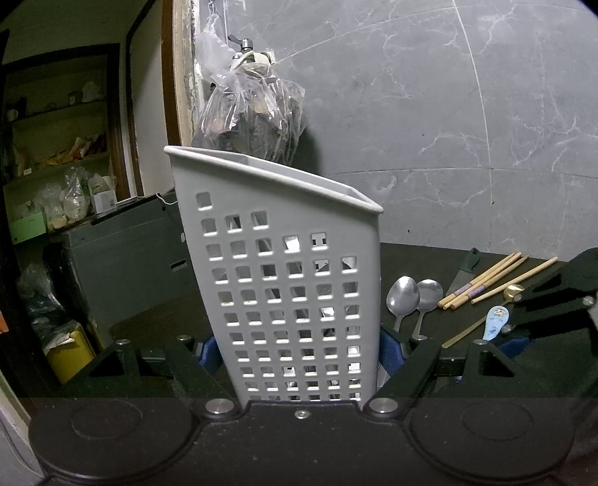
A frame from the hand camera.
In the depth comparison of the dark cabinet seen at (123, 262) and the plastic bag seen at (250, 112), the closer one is the plastic bag.
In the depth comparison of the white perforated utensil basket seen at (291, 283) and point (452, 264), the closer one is the white perforated utensil basket seen at (291, 283).
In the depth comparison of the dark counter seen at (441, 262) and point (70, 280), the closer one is the dark counter seen at (441, 262).
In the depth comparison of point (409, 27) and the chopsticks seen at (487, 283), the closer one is the chopsticks seen at (487, 283).
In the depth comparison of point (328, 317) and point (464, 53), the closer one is point (328, 317).
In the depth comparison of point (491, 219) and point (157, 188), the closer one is point (491, 219).
